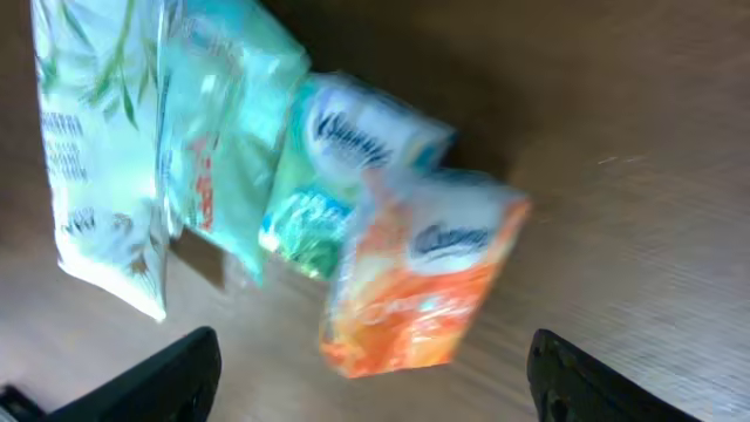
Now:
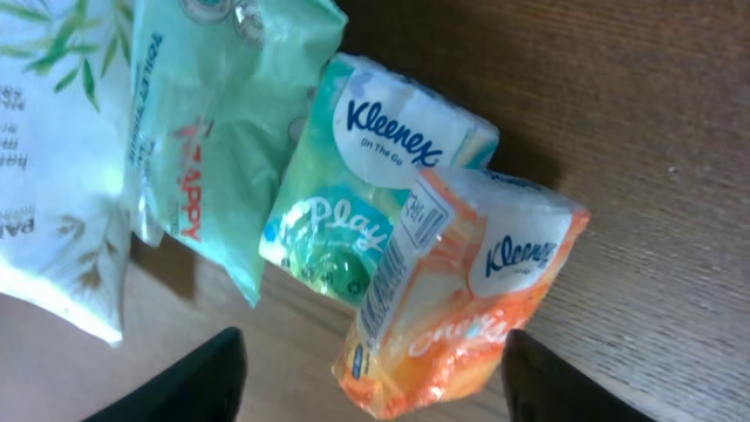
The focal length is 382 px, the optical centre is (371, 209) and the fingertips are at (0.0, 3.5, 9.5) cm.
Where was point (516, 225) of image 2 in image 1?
[443, 213]
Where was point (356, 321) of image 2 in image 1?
[328, 296]
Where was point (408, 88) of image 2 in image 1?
[364, 101]
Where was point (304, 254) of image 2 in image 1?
[293, 243]
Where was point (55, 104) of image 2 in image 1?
[105, 128]
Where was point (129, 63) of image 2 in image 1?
[160, 88]
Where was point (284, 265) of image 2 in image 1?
[278, 252]
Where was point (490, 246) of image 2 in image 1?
[419, 232]
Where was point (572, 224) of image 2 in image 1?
[509, 211]
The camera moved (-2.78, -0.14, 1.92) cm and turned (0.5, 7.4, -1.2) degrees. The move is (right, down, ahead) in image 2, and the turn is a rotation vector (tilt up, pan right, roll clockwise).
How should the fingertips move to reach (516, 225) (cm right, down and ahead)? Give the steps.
In image 1: (443, 213)
Lens distortion: small
With the camera's turn undone = (443, 213) rotated by (-0.5, -7.4, 1.2) degrees = (393, 217)
Disparity in x = 393 - 516 = -123 px
Pixels from centre = 393 - 371 = 22 px
Depth = (focal length * move right - pixels from centre * move ahead) / disparity = (382 * (-2.78) - 22 * 1.92) / (-123) = (-1061.96 - 42.24) / (-123) = -1104.2 / (-123) = 9.0 cm
Right of the camera = (x - centre x) * depth / focal length = (516 - 371) * 9.0 / 382 = 3.4 cm
Down from the camera = (y - centre y) * depth / focal length = (225 - 209) * 9.0 / 382 = 0.4 cm
Offset = (right, down, depth) - fingertips = (3.4, 0.4, 9.0) - (0.0, 3.5, 9.5) = (3.4, -3.1, -0.5) cm
Between the fingers? no
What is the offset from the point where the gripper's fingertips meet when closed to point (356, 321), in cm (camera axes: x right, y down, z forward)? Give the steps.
In image 1: (328, 296)
Lens distortion: small
With the camera's turn undone = (328, 296) rotated by (-0.5, -7.4, 1.2) degrees = (275, 300)
Disparity in x = 275 - 356 = -81 px
Pixels from centre = 275 - 371 = -96 px
Depth = (focal length * move right - pixels from centre * move ahead) / disparity = (382 * (-2.78) - (-96) * 1.92) / (-81) = (-1061.96 - (-184.32)) / (-81) = -877.64 / (-81) = 10.8 cm
Right of the camera = (x - centre x) * depth / focal length = (356 - 371) * 10.8 / 382 = -0.4 cm
Down from the camera = (y - centre y) * depth / focal length = (321 - 209) * 10.8 / 382 = 3.2 cm
Offset = (right, down, depth) - fingertips = (-0.4, 3.2, 10.8) - (0.0, 3.5, 9.5) = (-0.4, -0.3, 1.3) cm
Between the fingers? maybe
